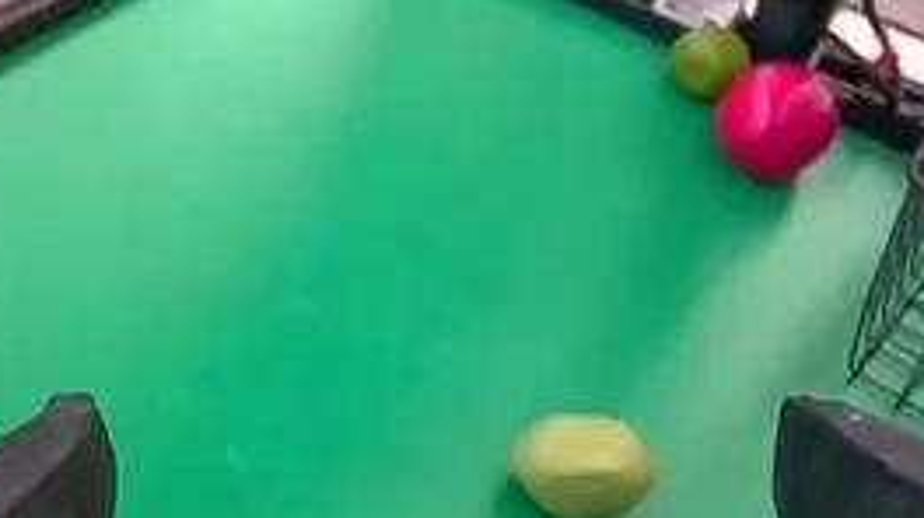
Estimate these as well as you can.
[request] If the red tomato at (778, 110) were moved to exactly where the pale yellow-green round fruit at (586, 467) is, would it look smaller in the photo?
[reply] no
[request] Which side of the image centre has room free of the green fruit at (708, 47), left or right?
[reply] left
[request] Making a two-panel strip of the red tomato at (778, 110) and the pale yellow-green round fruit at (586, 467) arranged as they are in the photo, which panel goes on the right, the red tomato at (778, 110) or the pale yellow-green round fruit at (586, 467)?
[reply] the red tomato
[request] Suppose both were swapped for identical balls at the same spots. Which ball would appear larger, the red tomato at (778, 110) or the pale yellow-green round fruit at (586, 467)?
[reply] the pale yellow-green round fruit
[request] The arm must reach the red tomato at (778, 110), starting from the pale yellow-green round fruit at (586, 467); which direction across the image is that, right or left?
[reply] right
